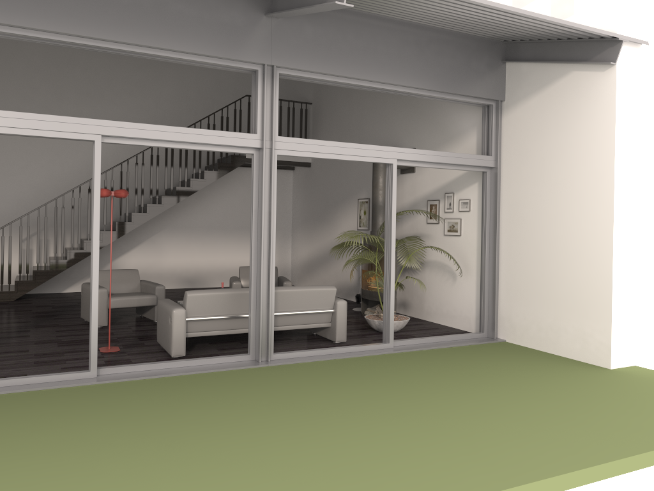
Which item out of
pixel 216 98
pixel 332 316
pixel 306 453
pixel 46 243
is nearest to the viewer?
pixel 306 453

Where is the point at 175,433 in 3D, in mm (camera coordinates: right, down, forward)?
(-1038, 1437, 3872)

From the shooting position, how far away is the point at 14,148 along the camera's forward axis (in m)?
10.7

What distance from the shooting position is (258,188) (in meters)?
5.89

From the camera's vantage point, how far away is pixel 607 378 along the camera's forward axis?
550 centimetres

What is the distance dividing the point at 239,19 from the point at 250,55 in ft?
1.20

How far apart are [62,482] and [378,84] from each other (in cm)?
494

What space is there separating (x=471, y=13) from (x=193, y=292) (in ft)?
13.1

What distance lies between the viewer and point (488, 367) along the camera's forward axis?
5.84 metres

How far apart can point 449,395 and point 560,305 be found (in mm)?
2322

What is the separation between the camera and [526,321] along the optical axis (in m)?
6.89

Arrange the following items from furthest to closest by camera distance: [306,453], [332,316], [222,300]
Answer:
[332,316] > [222,300] > [306,453]

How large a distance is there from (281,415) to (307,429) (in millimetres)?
359

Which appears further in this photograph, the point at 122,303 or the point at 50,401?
the point at 122,303

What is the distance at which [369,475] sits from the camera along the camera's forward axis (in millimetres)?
3279

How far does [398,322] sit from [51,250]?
728 centimetres

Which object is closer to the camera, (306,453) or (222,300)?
(306,453)

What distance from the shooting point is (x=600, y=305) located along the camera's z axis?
599 cm

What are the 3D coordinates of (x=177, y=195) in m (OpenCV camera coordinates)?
(-2.94, -0.55, 11.12)

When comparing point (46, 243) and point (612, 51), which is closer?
point (612, 51)

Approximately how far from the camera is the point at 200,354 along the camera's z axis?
6.19m

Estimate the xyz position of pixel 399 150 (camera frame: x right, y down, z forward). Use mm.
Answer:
(845, -850, 6599)

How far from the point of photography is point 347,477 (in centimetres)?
325
